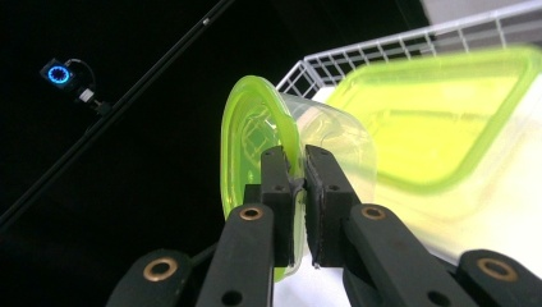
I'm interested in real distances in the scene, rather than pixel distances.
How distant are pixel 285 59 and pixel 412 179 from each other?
126.1 cm

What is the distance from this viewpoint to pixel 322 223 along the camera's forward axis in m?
0.08

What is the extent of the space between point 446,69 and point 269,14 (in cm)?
118.6

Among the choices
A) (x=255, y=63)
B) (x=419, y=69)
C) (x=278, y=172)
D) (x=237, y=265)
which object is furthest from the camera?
(x=255, y=63)

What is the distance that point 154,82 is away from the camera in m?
1.07

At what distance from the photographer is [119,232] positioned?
3.727 ft

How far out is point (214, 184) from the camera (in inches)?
50.52

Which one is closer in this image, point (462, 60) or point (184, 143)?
point (462, 60)

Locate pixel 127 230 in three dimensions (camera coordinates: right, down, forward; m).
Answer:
(-0.594, 0.320, 1.150)

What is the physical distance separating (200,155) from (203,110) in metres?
0.20

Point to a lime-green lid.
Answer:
[252, 137]

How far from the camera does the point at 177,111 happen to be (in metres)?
1.14

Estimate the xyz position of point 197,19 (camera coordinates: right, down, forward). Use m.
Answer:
(-0.289, -0.537, 1.104)

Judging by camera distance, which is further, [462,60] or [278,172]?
[462,60]

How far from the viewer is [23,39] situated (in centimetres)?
88.9

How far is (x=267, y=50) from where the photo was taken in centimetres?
127.0

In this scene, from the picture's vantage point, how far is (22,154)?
94.8 centimetres

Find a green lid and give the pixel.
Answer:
(441, 122)
